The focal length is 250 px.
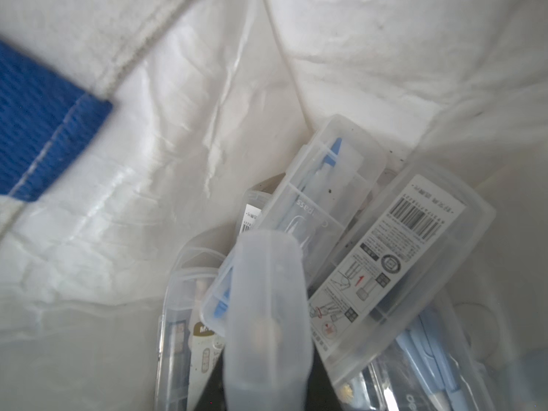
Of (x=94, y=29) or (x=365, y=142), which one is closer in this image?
(x=94, y=29)

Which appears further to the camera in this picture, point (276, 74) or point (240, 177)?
point (240, 177)

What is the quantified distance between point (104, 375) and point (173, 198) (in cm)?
8.7

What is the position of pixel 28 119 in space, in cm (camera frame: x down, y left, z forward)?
(-2.1, 6.5, 6.3)

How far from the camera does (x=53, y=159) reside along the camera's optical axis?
7.1cm

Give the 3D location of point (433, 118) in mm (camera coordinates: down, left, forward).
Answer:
(-30, -59, 95)

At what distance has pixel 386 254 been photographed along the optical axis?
120mm

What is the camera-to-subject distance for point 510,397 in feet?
0.37

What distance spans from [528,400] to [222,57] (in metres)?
0.17

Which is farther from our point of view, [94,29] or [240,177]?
[240,177]

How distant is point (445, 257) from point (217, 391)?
10.4 centimetres

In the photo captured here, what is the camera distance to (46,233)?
0.08 m

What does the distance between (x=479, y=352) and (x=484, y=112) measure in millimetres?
116

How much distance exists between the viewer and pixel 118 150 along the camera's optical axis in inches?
3.25

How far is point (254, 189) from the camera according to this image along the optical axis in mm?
157

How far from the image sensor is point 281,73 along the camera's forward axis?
10.7 cm

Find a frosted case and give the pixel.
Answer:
(266, 324)

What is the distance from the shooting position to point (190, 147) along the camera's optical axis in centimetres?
10.2
